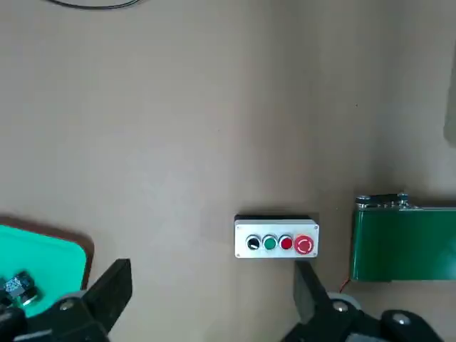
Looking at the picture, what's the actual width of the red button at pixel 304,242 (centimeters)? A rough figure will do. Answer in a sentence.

The red button at pixel 304,242 is approximately 4 centimeters in width.

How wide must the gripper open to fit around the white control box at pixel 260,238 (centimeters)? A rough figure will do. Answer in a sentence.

A gripper closing on the white control box at pixel 260,238 needs an opening of about 8 centimeters.

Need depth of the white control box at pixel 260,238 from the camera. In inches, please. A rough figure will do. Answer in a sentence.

The white control box at pixel 260,238 is at a depth of 22 inches.

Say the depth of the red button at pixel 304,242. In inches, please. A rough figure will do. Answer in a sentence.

The estimated depth of the red button at pixel 304,242 from the camera is 21 inches.

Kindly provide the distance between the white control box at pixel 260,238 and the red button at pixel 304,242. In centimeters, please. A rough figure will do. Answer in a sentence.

The vector from the white control box at pixel 260,238 to the red button at pixel 304,242 has a length of 9 centimeters.

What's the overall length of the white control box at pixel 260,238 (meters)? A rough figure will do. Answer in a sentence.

In real life, the white control box at pixel 260,238 is about 0.17 meters long.

